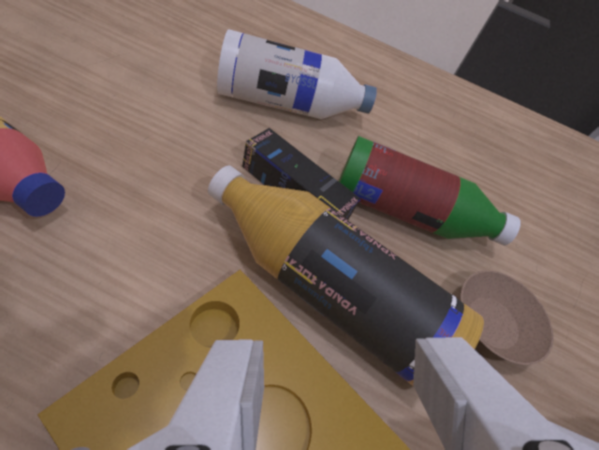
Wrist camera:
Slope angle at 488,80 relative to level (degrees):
90°
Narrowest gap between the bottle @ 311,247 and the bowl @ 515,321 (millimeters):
10 mm
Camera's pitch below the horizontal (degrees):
52°
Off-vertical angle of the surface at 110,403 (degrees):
90°
